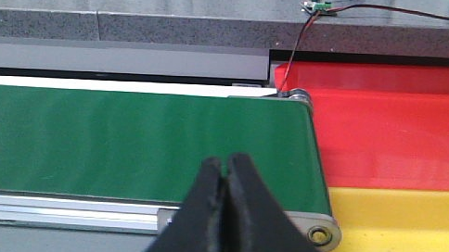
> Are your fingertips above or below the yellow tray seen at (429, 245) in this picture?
Above
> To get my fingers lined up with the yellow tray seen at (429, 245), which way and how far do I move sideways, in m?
0.155 m to the right
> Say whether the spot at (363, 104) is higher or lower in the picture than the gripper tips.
Higher
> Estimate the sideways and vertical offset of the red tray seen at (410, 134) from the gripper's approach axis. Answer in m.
0.201 m to the right, then 0.174 m down
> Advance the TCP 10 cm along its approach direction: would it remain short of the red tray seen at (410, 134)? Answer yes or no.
Yes
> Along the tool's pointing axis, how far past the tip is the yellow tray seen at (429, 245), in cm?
Around 18.6 cm
